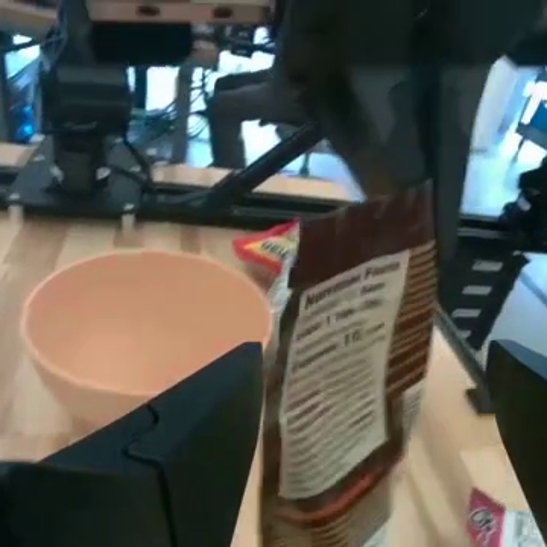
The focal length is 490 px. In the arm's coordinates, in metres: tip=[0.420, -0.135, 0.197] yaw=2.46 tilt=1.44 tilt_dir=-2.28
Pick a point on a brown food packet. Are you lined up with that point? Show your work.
Brown food packet: at (354, 365)
Where the gripper would land if lowered straight down: (348, 477)
Gap right in the image ≈ -0.005 m
Gap up in the image ≈ 0.008 m
Image right, in the arm's axes = (cos(yaw), sin(yaw)) = (cos(2.46), sin(2.46)) = (-0.777, 0.630)
Image up, in the arm's axes = (-sin(yaw), cos(yaw)) = (-0.630, -0.777)
Move = gap right × image right + gap up × image up = -0.005 × (-0.777, 0.630) + 0.008 × (-0.630, -0.777) = (-0.001, -0.009) m
New position = tip + move = (0.420, -0.135) + (-0.001, -0.009) = (0.419, -0.144) m
Distance to move = √((-0.001)² + (-0.009)²) = 0.009 m
Lined up (within 0.02 m)? 0.009 < 0.02, so yes
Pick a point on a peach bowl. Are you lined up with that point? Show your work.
Peach bowl: at (146, 327)
Where the gripper would land if lowered straight down: (348, 477)
Gap right in the image ≈ -0.123 m
Gap up in the image ≈ 0.222 m
Image right, in the arm's axes = (cos(yaw), sin(yaw)) = (cos(2.46), sin(2.46)) = (-0.777, 0.630)
Image up, in the arm's axes = (-sin(yaw), cos(yaw)) = (-0.630, -0.777)
Move = gap right × image right + gap up × image up = -0.123 × (-0.777, 0.630) + 0.222 × (-0.630, -0.777) = (-0.044, -0.250) m
New position = tip + move = (0.420, -0.135) + (-0.044, -0.250) = (0.376, -0.385) m
Distance to move = √((-0.044)² + (-0.250)²) = 0.254 m
Lined up (within 0.02 m)? 0.254 ≥ 0.02, so no
